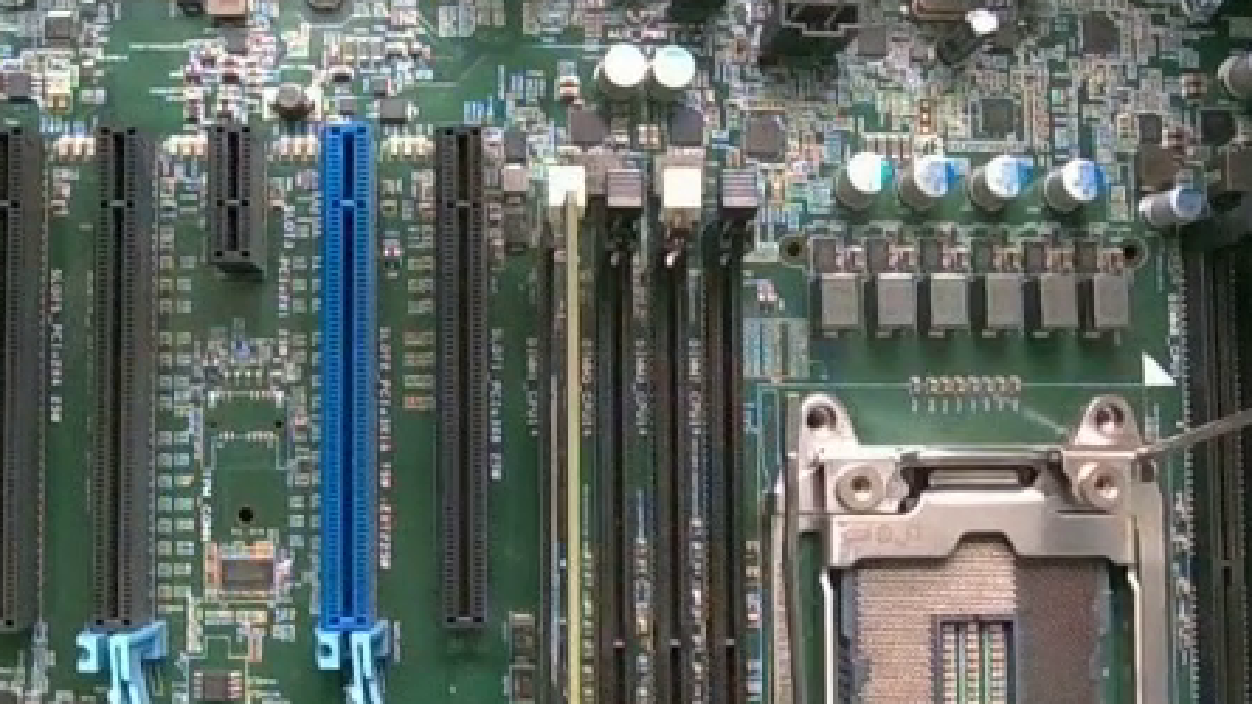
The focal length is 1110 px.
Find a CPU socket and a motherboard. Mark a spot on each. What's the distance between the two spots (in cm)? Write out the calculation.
CPU socket: pixel (974, 598), depth ≈ 20.7 cm
Motherboard: pixel (474, 347), depth ≈ 20.6 cm
Gap in the image plane ≈ 10.5 cm
Depth gap = 20.7 − 20.6 = 0.1 cm
Total distance = √(gap in the image plane² + depth gap²) = √(10.5² + 0.1²) = 10.5 cm
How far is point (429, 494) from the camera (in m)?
0.207
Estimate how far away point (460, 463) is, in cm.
20.5
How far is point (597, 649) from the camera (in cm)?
20.5
